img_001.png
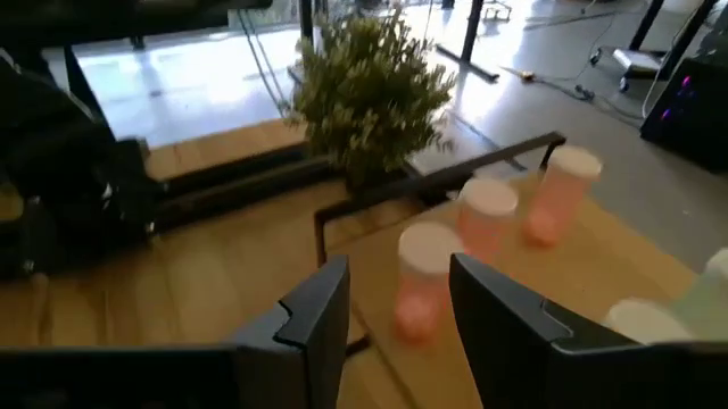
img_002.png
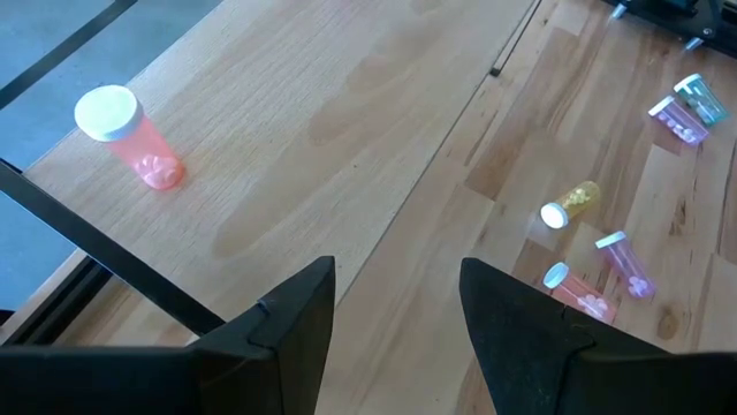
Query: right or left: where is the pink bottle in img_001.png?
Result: Right
